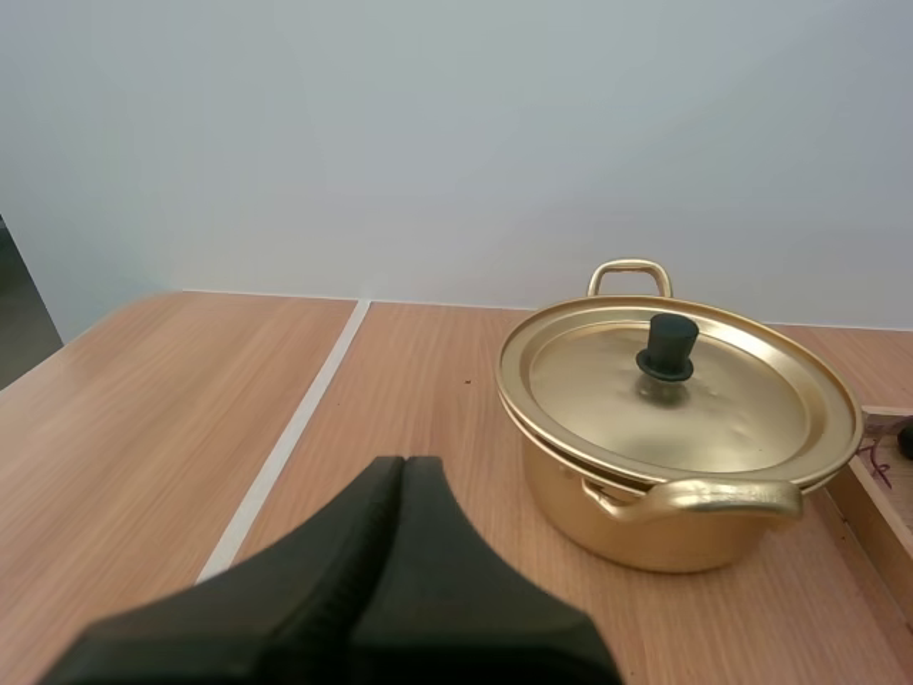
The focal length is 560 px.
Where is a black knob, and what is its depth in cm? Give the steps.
Pixel: (664, 360)
Opposite edges: (662, 379), (672, 314)
Size in the image = √((672 - 662)² + (379 - 314)²) = 66 px
True size ≈ 3.2 cm
Distance from the camera = focal length × true size / size in the image = 560 × 3.2 / 66 = 27.2 cm
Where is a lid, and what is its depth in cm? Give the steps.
Pixel: (661, 388)
Opposite edges: (534, 315), (821, 477)
Size in the image = √((821 - 534)² + (477 - 315)²) = 330 px
True size ≈ 16.7 cm
Distance from the camera = focal length × true size / size in the image = 560 × 16.7 / 330 = 28.3 cm
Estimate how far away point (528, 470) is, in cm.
29.0
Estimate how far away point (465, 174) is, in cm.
44.2
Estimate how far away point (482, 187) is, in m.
0.45
